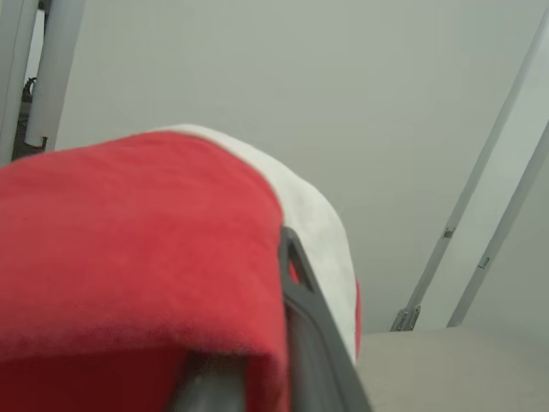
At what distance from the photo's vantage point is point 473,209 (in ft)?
3.372

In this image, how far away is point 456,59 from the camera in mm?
859

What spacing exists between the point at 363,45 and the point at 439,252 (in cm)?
68.2

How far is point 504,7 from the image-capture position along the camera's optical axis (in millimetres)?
887

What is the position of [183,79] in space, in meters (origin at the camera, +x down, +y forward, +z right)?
(-0.183, 0.520, -0.133)

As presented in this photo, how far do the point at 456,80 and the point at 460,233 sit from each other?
43.1 centimetres

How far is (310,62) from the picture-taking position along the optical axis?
634 millimetres

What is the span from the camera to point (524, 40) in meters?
1.005

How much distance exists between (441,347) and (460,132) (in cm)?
68.2

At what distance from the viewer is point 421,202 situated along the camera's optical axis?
102.1 centimetres

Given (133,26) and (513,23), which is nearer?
(133,26)

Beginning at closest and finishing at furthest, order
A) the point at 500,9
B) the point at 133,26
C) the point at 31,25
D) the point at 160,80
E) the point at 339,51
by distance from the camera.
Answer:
the point at 31,25 < the point at 133,26 < the point at 160,80 < the point at 339,51 < the point at 500,9

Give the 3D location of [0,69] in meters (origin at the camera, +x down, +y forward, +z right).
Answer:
(-0.157, 0.399, -0.314)

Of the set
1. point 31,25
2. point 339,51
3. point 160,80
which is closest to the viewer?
point 31,25

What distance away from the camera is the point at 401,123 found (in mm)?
844

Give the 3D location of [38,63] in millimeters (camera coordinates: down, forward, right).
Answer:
(-170, 418, -280)

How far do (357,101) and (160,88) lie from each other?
404 mm

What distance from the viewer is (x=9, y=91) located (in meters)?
0.413

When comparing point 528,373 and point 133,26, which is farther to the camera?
point 528,373

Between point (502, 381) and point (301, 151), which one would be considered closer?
point (502, 381)

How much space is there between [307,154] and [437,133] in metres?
0.440

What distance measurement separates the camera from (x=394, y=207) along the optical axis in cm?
96.3

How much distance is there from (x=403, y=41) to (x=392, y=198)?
1.259ft
